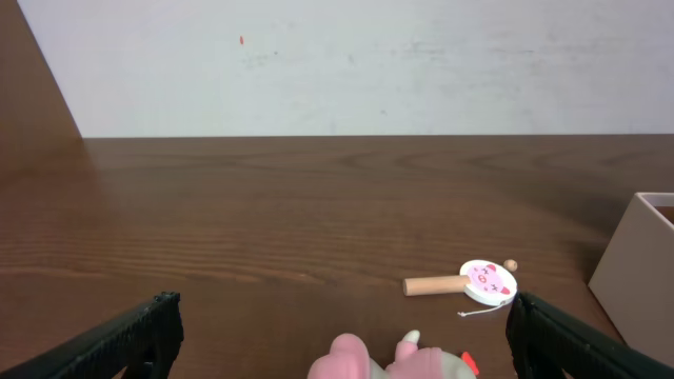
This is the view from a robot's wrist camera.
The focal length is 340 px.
Determine the distance from the spot at pixel (8, 93) to the spot at pixel (172, 176). Use inches. Number only.
11.7
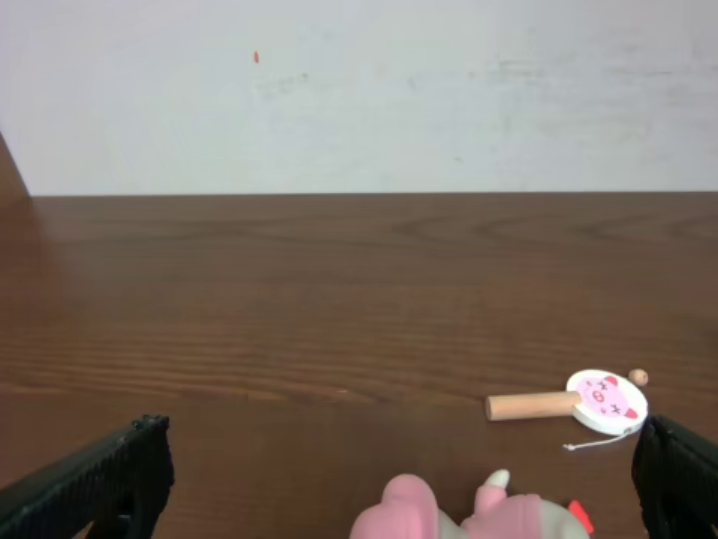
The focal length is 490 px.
Determine the distance from the spot at pixel (2, 231) to the spot at pixel (581, 415). Use inches. Number only.
25.7
